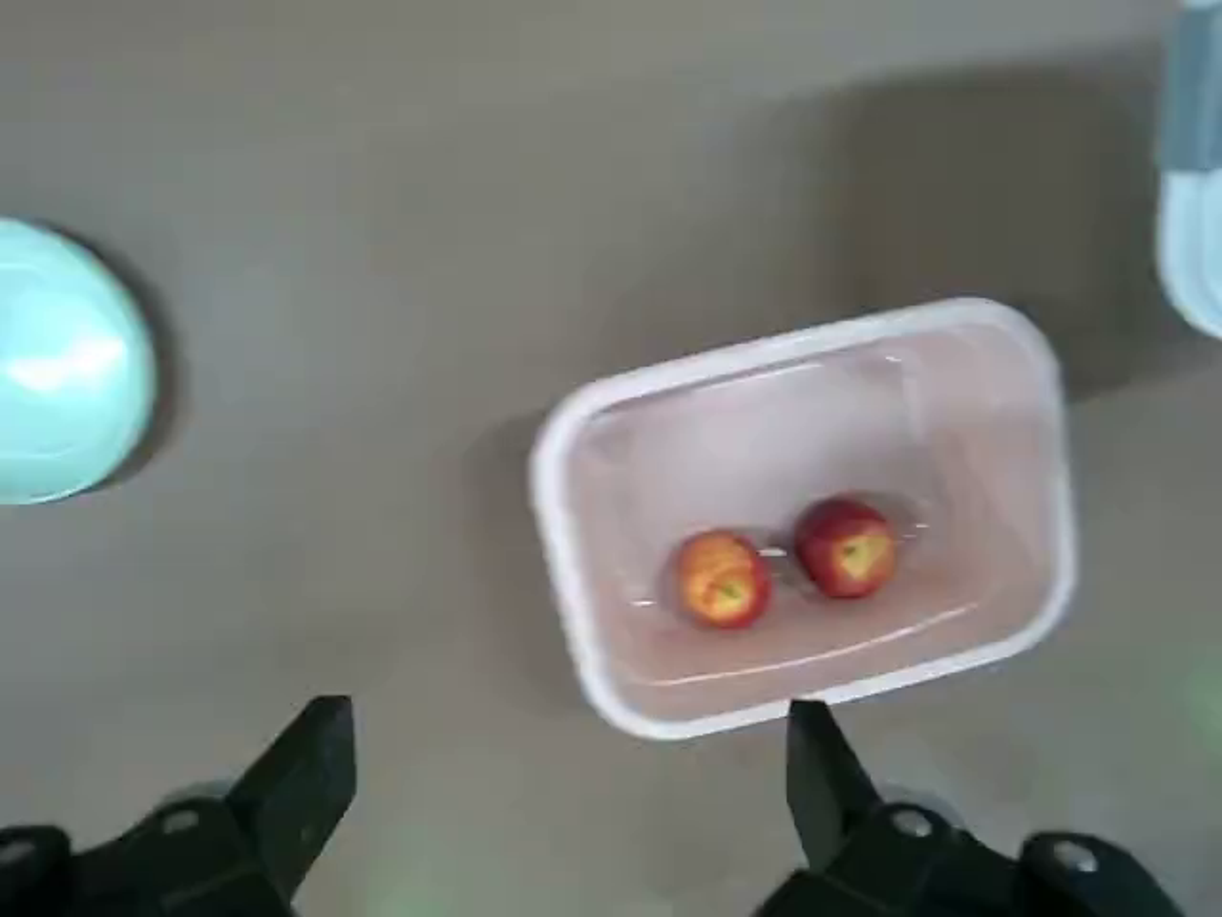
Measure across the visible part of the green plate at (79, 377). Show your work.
Physical size ≈ 17.3 cm
Edge pixels: (78, 247), (78, 491)
Size in the image = 491 - 247 = 244 px
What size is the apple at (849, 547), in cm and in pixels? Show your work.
Physical size ≈ 7.3 cm
Edge pixels: (795, 547), (896, 547)
Size in the image = 896 - 795 = 101 px
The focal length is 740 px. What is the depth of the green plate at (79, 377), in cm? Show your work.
Distance = focal length · physical size / size in the image = 740 · 17.3 / 244 = 52.5 cm
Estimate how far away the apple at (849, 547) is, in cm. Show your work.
Distance = focal length · physical size / size in the image = 740 · 7.3 / 101 = 53.5 cm
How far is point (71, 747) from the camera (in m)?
0.591
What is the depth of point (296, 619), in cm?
58.7
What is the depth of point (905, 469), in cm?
60.3
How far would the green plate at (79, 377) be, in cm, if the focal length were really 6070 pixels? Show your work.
Distance = focal length · physical size / size in the image = 6070 · 17.3 / 244 = 430.4 cm
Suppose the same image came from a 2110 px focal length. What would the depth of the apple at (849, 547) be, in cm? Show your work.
Distance = focal length · physical size / size in the image = 2110 · 7.3 / 101 = 152.5 cm
